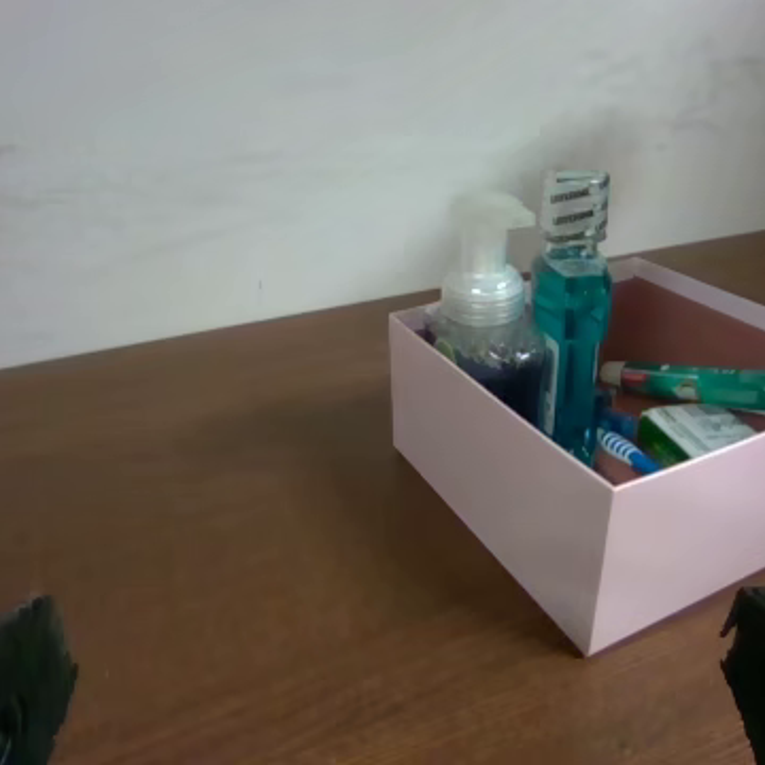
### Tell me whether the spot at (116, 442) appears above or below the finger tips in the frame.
above

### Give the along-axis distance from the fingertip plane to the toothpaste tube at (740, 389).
29.4 centimeters

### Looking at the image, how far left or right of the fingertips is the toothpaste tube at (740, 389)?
19.8 centimeters to the right

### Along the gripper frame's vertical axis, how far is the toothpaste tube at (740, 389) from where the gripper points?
11.0 centimeters down

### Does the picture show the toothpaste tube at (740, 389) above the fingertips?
yes

